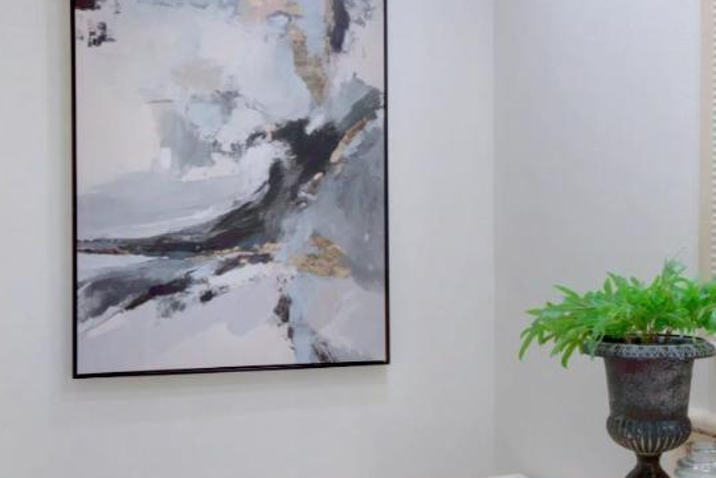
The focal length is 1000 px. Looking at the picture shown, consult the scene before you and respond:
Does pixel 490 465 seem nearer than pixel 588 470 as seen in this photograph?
No

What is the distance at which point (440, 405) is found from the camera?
8.77 ft

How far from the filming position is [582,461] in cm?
221

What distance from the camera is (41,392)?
242 centimetres

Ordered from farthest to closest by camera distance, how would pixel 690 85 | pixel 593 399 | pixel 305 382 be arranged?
pixel 305 382 > pixel 593 399 > pixel 690 85

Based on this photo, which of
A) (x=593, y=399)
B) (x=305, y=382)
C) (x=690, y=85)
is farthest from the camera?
(x=305, y=382)

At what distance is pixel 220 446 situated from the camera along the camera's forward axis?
2.52m

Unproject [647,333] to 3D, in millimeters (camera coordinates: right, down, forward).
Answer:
(466, 151, 1567)

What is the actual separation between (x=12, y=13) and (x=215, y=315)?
2.79 feet

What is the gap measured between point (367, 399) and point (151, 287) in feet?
2.06

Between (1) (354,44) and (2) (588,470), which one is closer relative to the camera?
(2) (588,470)

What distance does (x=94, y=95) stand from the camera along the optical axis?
8.04ft

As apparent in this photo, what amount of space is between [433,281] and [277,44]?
0.74 m

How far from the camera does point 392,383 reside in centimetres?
264

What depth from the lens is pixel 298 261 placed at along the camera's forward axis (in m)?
2.55

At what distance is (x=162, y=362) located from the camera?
2462 mm

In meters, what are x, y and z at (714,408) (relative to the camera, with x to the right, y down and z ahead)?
(0.65, 0.31, 1.76)

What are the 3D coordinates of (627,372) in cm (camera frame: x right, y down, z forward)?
(43, 21, 154)

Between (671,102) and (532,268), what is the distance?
2.33 ft

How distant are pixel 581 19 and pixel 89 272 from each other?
1294 mm

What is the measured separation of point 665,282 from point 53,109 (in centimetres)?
156

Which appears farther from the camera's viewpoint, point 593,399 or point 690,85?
point 593,399

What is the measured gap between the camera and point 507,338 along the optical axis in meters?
2.64
